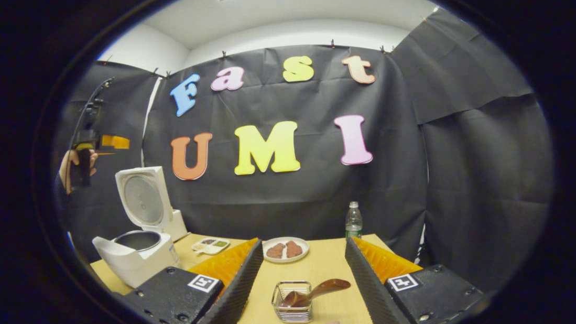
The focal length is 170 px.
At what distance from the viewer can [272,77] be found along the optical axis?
72.4 centimetres

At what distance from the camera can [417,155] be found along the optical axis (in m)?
0.646

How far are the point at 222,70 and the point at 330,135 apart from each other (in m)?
0.645

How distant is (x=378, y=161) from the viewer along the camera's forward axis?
0.687 m

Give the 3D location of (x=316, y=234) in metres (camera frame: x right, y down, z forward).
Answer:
(0.122, 0.355, 0.663)

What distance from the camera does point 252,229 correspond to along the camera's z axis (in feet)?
2.082

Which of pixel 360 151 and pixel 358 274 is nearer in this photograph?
pixel 358 274

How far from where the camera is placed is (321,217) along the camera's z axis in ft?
2.198

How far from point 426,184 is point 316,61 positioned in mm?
939

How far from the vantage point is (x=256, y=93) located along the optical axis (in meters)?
0.705

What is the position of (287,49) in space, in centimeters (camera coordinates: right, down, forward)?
(-2.2, -72.6, 75.0)

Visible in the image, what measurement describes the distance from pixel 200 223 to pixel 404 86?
132.1 centimetres

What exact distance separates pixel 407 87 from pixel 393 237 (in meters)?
0.940

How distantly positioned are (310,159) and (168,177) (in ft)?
2.249

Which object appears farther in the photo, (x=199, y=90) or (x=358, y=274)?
(x=199, y=90)

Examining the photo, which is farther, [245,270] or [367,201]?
[367,201]

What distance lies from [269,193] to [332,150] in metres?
0.336

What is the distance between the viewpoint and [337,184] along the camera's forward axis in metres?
0.680

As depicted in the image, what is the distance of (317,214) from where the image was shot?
0.674 m

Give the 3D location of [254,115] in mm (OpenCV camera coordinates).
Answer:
(-147, -232, 696)

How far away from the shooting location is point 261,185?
670 millimetres
